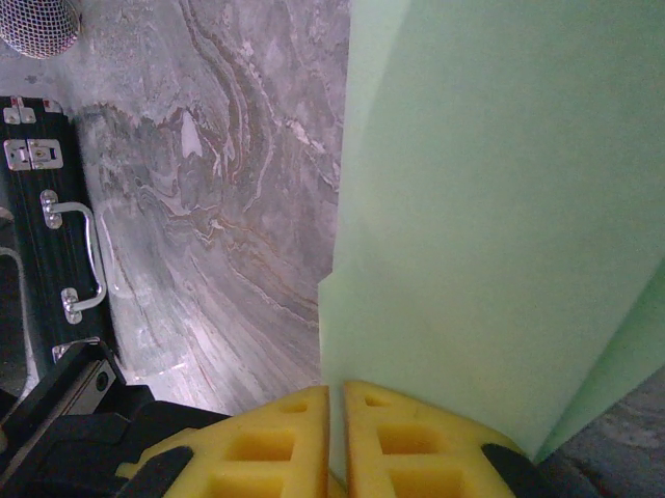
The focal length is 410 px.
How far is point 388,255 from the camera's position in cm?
8.0

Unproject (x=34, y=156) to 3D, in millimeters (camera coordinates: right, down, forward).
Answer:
(-272, -85, 366)

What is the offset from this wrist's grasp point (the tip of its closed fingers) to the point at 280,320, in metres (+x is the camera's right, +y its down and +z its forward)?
(-0.018, -0.014, 0.032)

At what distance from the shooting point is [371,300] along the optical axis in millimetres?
86

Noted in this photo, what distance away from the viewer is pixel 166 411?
0.110 metres

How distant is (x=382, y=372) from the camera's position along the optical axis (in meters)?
0.086

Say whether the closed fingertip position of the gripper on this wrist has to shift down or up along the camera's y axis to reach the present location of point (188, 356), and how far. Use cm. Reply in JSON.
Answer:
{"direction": "down", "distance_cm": 2.2}

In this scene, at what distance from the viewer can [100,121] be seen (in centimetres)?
29.1

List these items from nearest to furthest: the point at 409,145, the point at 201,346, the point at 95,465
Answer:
the point at 409,145
the point at 95,465
the point at 201,346

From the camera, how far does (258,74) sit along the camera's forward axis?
0.110 meters

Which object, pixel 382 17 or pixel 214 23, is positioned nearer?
pixel 382 17

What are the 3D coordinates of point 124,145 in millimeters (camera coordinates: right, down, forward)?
(-129, -64, 247)

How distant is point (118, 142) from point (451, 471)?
0.884ft

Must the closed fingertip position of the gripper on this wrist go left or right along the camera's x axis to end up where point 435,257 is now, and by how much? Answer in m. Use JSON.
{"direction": "right", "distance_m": 0.017}

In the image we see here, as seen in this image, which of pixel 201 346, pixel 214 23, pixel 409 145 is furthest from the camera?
pixel 201 346

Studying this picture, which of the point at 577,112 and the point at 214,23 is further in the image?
the point at 214,23

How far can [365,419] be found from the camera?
72mm

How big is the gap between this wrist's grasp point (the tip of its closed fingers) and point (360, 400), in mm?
15

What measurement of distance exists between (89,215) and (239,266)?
0.324m

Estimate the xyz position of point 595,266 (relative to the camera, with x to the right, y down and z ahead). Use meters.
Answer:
(0.033, 0.002, 0.051)

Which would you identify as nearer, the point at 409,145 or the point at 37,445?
the point at 409,145

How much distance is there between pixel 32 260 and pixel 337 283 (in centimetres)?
39.5

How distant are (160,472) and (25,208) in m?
0.408

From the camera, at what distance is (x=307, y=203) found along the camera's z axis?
10.3 cm

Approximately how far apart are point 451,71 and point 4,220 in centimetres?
8.7

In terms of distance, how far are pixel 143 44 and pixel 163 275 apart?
116mm

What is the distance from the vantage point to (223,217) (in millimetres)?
145
